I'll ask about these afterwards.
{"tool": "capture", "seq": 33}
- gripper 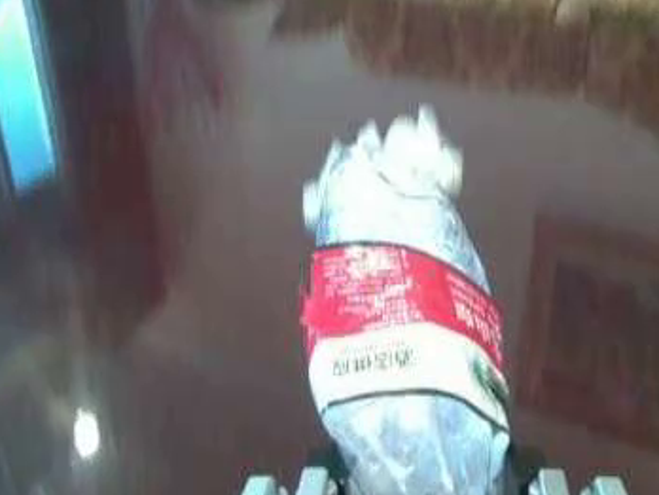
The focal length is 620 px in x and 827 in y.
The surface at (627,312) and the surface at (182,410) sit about 21.4 centimeters from each other.
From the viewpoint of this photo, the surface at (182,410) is 25.5 centimeters away.
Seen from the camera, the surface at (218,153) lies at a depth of 44.9 centimeters.
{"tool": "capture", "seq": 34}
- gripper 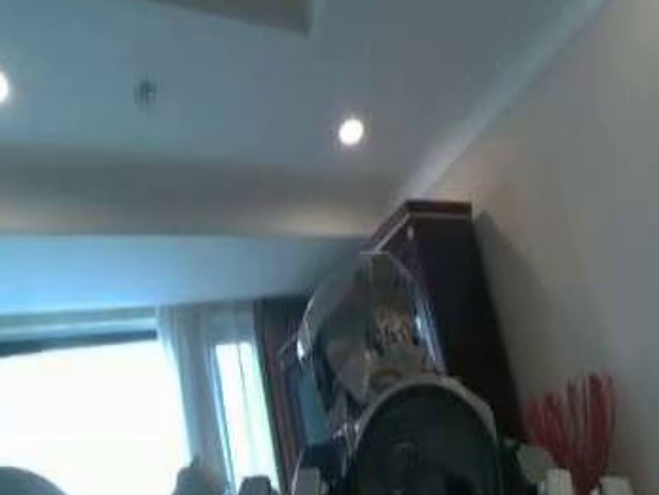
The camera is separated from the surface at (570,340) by 260.0 centimeters.
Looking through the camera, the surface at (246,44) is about 249.8 centimeters away.
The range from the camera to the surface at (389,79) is 290.6 centimeters.
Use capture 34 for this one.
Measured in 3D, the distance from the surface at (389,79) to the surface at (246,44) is 73.3 centimeters.
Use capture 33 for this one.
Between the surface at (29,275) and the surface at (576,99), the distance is 43.4 centimeters.
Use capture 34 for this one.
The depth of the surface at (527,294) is 283.3 centimeters.
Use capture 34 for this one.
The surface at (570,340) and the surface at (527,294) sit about 29.5 centimeters from each other.
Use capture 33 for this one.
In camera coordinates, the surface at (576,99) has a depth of 52.6 centimeters.
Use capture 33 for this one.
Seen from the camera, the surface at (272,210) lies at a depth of 38.4 centimeters.
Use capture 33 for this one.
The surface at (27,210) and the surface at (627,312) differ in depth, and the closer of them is the surface at (627,312).
